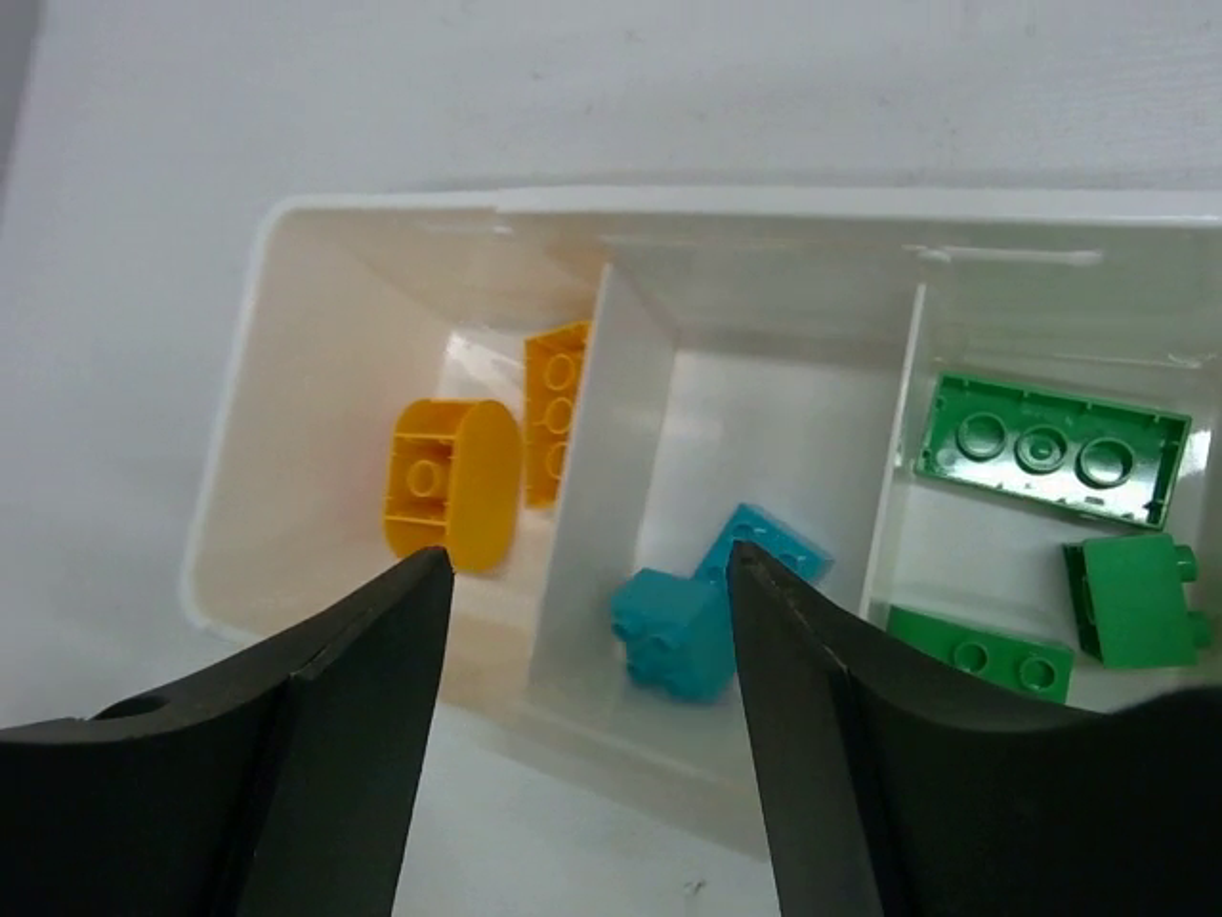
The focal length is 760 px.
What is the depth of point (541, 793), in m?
0.280
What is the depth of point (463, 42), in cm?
34.1
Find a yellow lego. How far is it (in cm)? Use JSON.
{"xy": [455, 449], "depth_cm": 25.9}
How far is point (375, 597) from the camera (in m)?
0.115
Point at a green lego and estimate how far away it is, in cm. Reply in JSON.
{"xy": [1127, 581], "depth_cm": 18.2}
